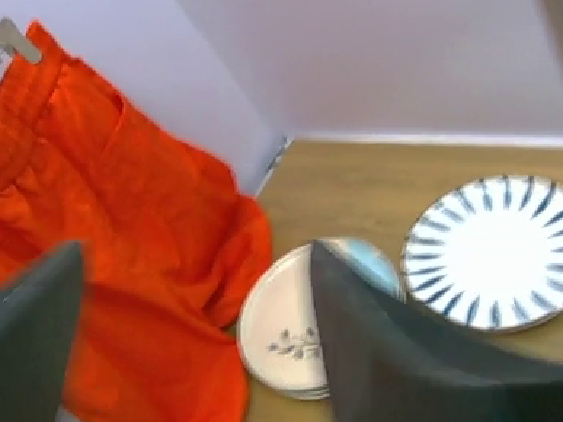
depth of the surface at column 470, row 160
It's about 77.6 cm away.
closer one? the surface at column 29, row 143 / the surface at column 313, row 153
The surface at column 29, row 143 is closest.
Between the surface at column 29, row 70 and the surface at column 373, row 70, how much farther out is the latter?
That's about 22.2 cm.
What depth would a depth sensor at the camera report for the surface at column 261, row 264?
83.0 cm or so.
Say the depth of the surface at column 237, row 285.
80.4 cm, roughly.
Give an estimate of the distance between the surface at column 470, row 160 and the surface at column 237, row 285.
They're about 35.3 cm apart.
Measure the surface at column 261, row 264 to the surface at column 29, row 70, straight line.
41.7 cm
